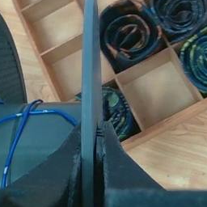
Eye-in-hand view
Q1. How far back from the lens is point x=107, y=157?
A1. 10.1 centimetres

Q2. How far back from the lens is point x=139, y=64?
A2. 46.8 centimetres

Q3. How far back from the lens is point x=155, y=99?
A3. 49.6 centimetres

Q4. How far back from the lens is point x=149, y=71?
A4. 50.3 centimetres

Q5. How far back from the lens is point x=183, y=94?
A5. 48.7 centimetres

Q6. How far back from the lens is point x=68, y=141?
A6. 11.8 centimetres

